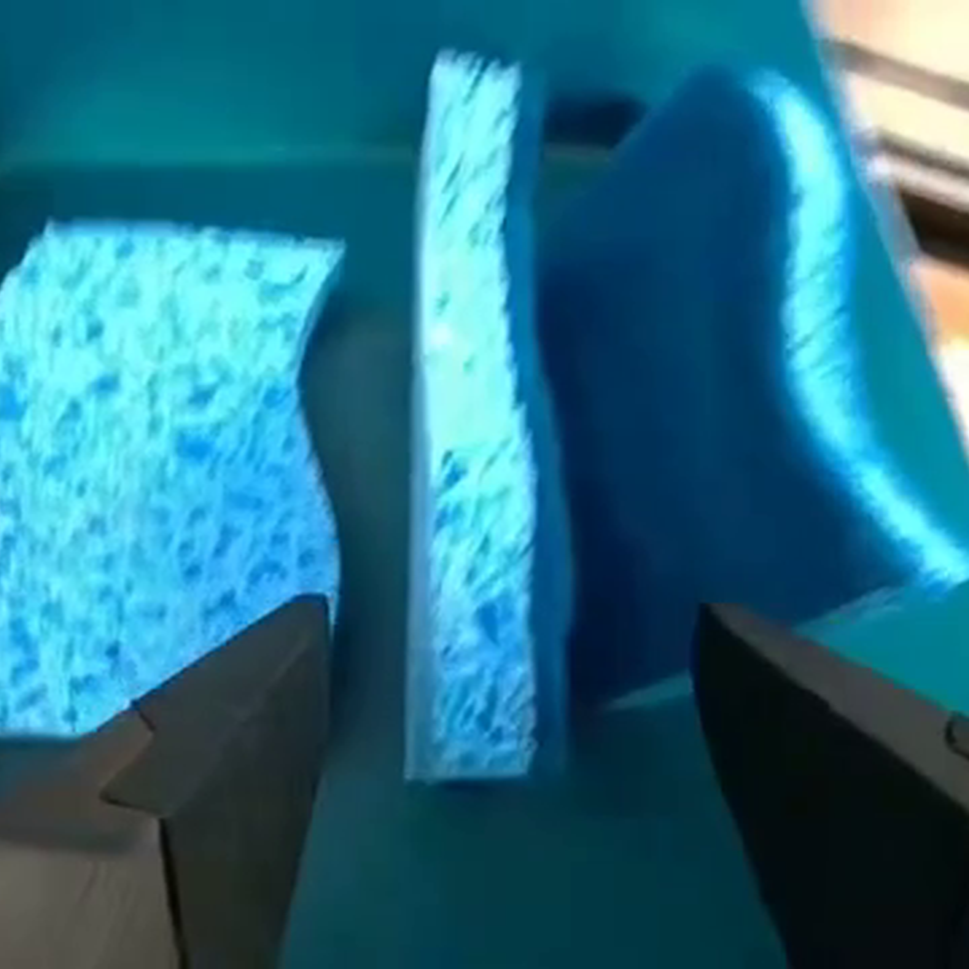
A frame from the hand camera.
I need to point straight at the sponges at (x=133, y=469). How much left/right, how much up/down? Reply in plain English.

Correction is 6.9 centimetres to the left and 0.4 centimetres up.

